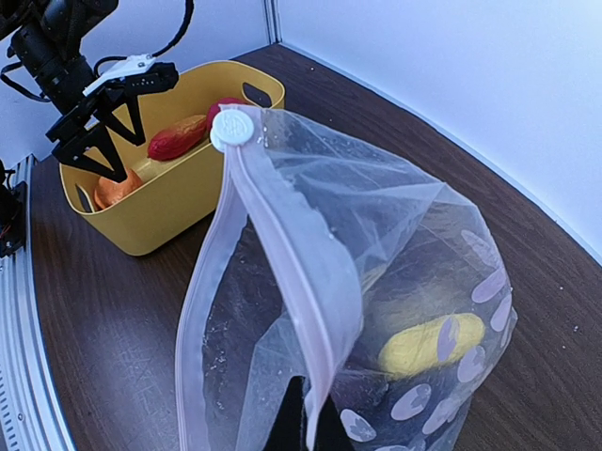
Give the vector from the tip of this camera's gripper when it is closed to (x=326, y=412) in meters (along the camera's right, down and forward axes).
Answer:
(0.004, -0.007, -0.022)

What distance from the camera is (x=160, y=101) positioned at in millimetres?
454

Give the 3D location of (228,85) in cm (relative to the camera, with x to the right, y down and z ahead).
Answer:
(-12.8, -22.9, 48.3)

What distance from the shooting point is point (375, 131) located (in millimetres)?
512

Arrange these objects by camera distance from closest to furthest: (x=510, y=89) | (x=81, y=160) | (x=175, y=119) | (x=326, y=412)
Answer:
(x=326, y=412) < (x=81, y=160) < (x=510, y=89) < (x=175, y=119)

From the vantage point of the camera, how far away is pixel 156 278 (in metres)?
0.370

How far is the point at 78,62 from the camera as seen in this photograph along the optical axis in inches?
9.34

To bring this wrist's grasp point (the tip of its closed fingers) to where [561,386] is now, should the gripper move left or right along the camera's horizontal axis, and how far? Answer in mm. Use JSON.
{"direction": "right", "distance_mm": 295}

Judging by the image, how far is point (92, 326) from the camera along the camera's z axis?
33.1cm

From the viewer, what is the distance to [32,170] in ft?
1.770

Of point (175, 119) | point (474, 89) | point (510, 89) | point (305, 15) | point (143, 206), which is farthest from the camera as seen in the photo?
point (305, 15)

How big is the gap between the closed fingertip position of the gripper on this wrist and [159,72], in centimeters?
29.5

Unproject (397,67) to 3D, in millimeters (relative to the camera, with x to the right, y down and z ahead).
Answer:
(174, -296, 538)

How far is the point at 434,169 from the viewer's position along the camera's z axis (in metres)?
0.454

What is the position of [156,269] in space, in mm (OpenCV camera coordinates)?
(-192, 59, 379)

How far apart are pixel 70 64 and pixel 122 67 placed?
5.8cm

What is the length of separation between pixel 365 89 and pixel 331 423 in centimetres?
62.7

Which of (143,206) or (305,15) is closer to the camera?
(143,206)

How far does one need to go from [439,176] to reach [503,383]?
0.989ft

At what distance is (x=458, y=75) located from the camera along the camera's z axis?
44.1 centimetres

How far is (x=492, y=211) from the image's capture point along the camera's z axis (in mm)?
402

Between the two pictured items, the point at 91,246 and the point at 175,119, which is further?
the point at 175,119

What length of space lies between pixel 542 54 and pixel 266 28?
70.5 cm

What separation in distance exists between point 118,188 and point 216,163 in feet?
0.538

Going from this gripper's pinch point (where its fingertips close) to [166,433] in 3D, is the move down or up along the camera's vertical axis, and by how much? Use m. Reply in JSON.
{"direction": "down", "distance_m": 0.164}

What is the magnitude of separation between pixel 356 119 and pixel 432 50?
18.5 cm

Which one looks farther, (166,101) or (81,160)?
(166,101)
